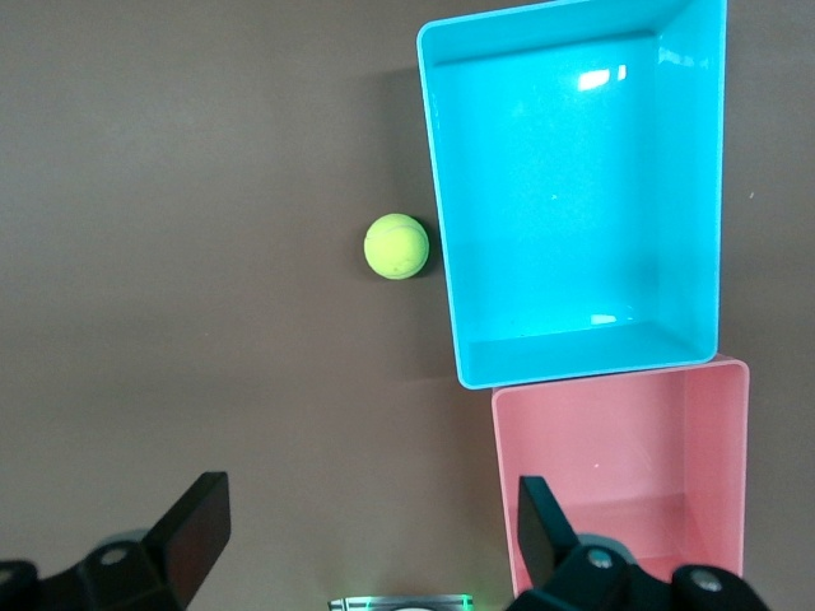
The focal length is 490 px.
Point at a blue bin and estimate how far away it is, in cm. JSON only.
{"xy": [576, 111], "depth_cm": 49.8}
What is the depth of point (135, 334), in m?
0.582
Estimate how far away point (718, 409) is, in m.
0.509
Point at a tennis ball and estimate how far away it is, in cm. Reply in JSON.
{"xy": [397, 245], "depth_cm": 49.4}
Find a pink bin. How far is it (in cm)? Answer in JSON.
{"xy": [641, 452], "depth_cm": 59.2}
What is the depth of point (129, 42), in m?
0.498
